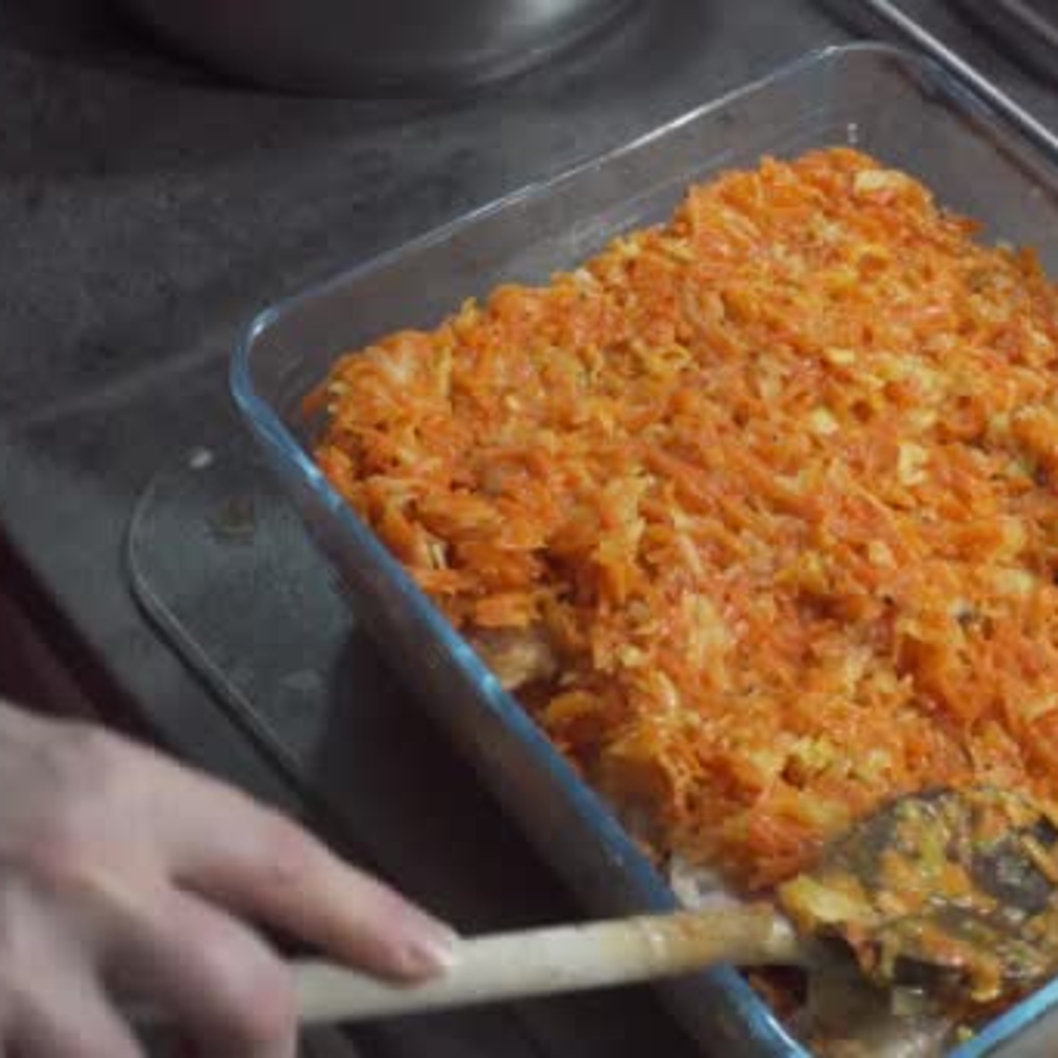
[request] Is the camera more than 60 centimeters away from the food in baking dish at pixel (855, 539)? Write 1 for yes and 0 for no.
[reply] 1
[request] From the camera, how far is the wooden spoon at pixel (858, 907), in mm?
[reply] 661 millimeters
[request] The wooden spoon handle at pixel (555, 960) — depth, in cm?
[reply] 60.1 centimeters
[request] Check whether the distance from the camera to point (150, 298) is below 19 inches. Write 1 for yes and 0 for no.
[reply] 0
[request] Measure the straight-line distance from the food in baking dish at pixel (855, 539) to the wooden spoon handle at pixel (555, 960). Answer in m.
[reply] 0.196 meters
